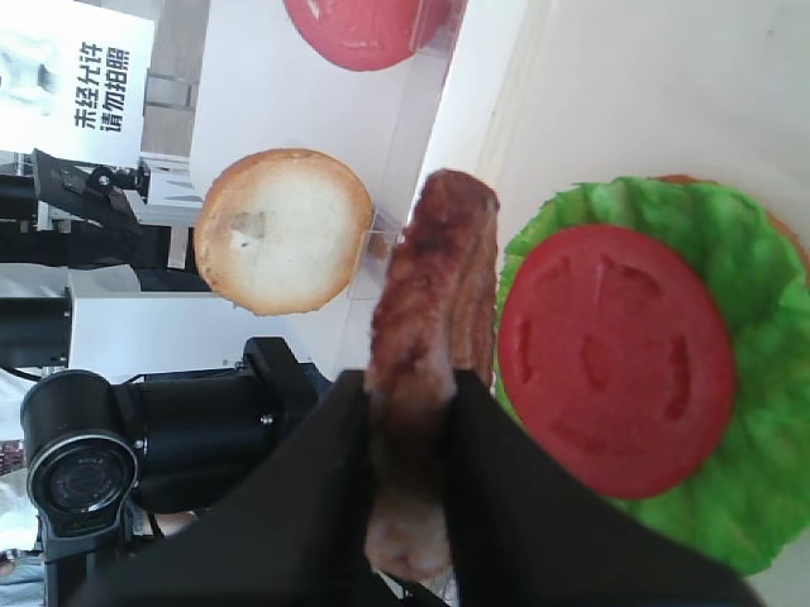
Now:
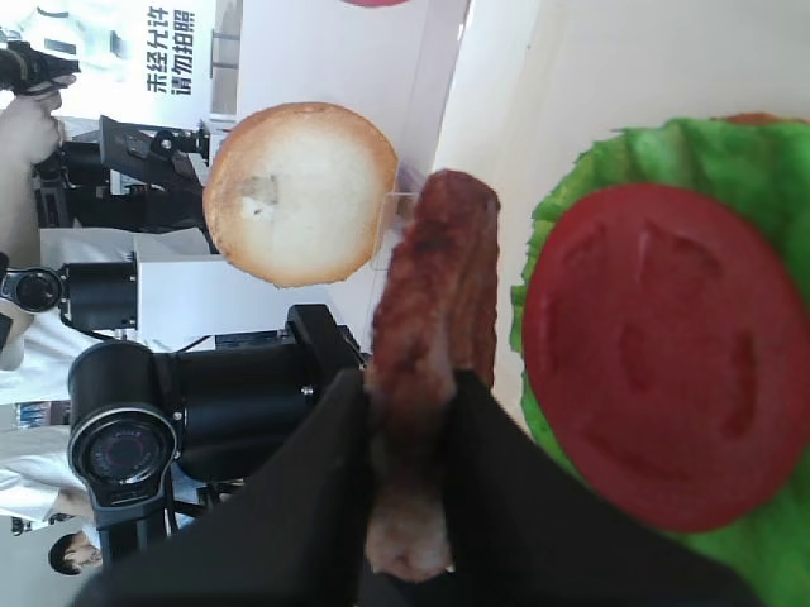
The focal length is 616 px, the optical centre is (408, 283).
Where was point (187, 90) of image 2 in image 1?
[118, 127]
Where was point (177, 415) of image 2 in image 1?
[139, 443]
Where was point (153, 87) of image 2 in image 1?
[81, 123]
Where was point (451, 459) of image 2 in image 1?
on the gripper
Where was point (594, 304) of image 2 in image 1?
[559, 321]
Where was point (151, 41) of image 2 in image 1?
[82, 76]
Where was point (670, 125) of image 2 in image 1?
[617, 182]
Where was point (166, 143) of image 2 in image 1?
[103, 179]
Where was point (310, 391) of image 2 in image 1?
[270, 420]
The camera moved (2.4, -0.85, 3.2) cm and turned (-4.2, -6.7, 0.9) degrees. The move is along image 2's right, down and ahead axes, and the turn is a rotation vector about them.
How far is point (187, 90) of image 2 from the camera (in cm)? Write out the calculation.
Same point in image 1: (118, 127)
Lens distortion: small
Corrected for the turn = (118, 127) rotated by (4.2, 6.7, -0.9) degrees = (194, 90)
Parallax in x = 194 - 187 = 7 px, too small to triangulate
Estimated depth: about 280.4 cm
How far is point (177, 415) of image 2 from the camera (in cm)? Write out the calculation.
Same point in image 1: (139, 443)
Lens distortion: small
Corrected for the turn = (139, 443) rotated by (4.2, 6.7, -0.9) degrees = (226, 393)
Parallax in x = 226 - 177 = 49 px
Pixels from centre = 226 - 408 = -182 px
Depth = (focal length * move right - pixels from centre * move ahead) / parallax = (616 * 2.4 - (-182) * 3.2) / 49 = (1478.4 - (-582.4)) / 49 = 2060.8 / 49 = 42.1 cm
